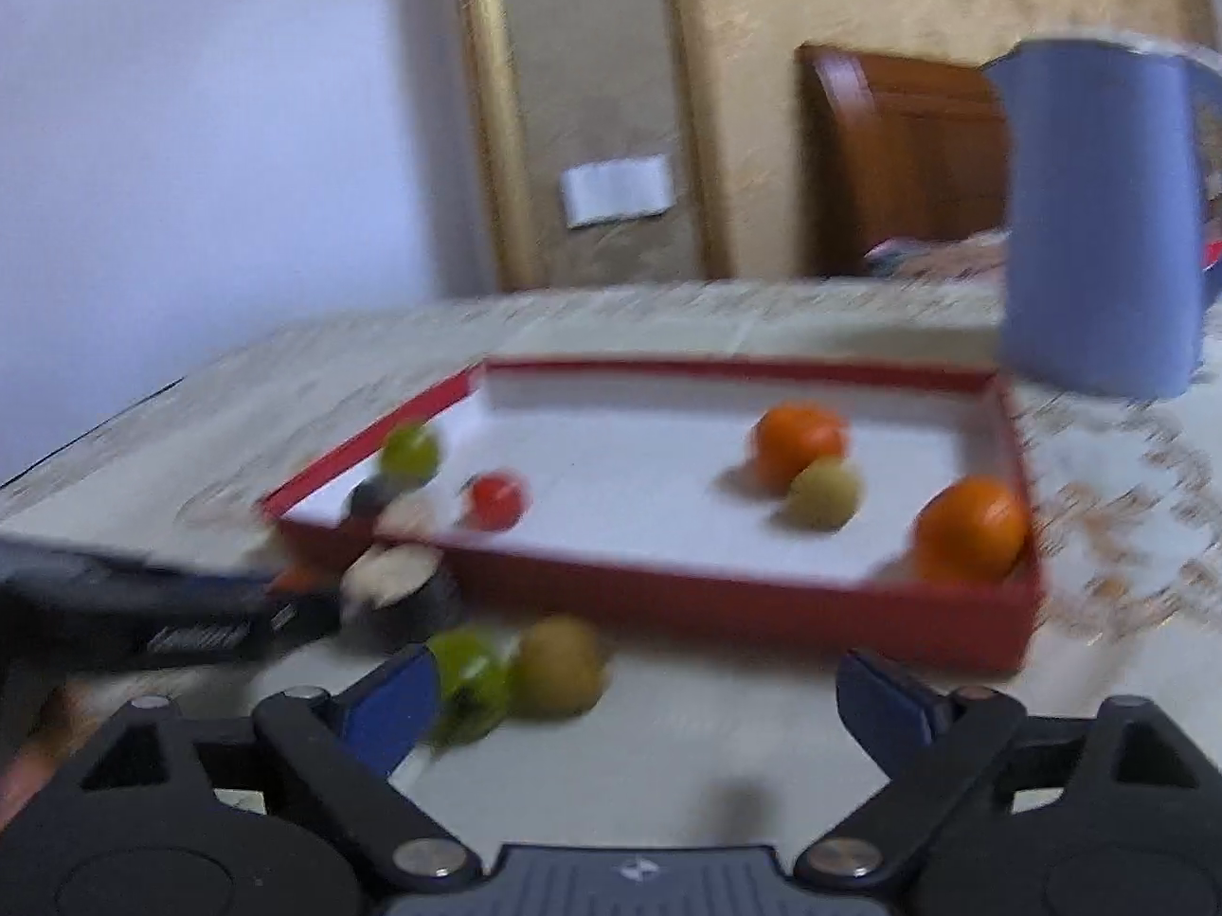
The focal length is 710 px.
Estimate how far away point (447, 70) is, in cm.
96.9
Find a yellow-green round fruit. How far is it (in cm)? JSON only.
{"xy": [823, 500], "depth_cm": 27.4}
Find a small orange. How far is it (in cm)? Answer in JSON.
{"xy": [970, 534], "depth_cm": 21.0}
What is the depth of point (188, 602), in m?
0.170
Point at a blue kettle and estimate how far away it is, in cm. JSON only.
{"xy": [1112, 286], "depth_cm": 34.8}
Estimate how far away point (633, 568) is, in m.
0.222
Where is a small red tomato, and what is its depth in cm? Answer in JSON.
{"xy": [496, 495], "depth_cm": 31.1}
